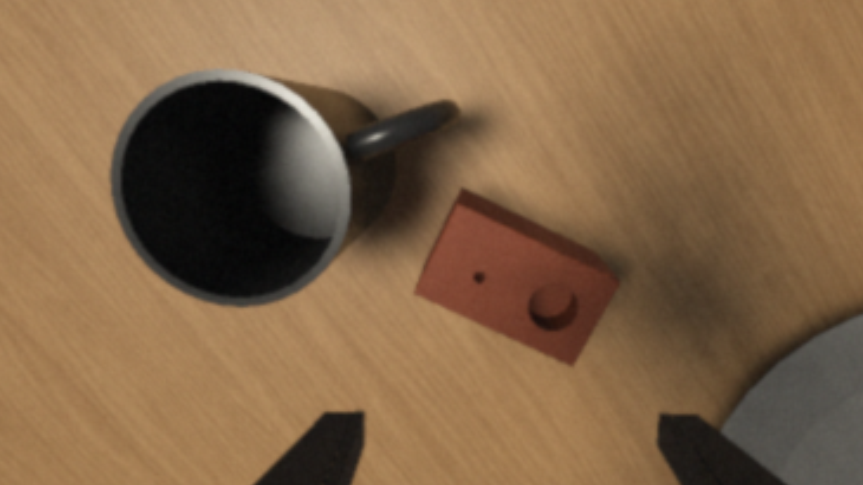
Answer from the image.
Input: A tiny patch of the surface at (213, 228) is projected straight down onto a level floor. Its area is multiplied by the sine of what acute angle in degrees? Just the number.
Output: 0
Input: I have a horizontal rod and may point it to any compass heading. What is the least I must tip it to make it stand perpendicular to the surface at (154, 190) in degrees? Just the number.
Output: 0
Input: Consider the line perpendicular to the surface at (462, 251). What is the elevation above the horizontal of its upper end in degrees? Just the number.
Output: 90
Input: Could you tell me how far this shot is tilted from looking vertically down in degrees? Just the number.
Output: 14
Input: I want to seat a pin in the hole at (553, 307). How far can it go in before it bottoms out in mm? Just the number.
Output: 17
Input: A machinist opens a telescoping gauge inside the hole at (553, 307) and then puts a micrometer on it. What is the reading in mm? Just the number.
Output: 20
